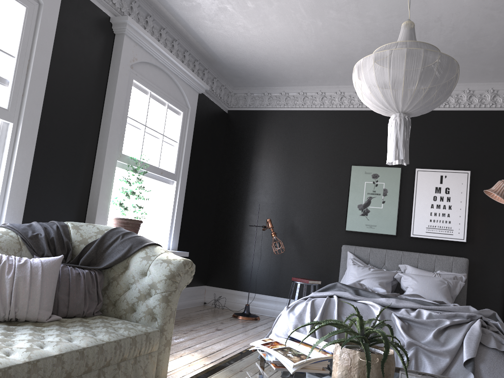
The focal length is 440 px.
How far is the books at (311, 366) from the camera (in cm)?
208.6
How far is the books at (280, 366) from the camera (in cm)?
205.5
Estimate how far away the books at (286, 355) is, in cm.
203.4
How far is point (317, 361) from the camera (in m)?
2.095
